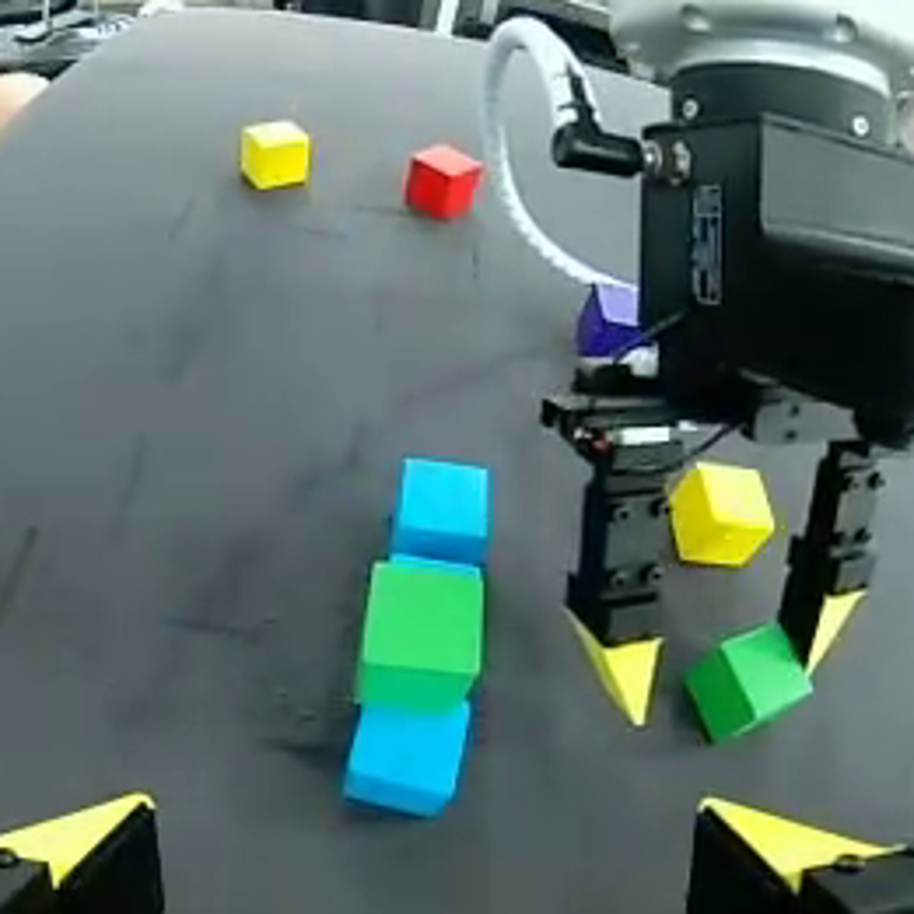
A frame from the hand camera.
Project the centers of the green cube at (425, 611) and the small yellow cube at (274, 148) onto the image's horizontal axis. Which end of the resulting interval, right or left, comes from the green cube at (425, 611)?
=> right
Which direction, left or right as seen in the image, should the red cube at (439, 190) be nudged to get it farther from the small yellow cube at (274, 148)?
=> right
Which of the red cube at (439, 190) or the green cube at (425, 611) could a straight wire from the camera reach using the shorter length?
=> the green cube
If a depth map placed the green cube at (425, 611) at the distance where the red cube at (439, 190) really is, would the mapped distance for the green cube at (425, 611) be too low or too high?
=> too high
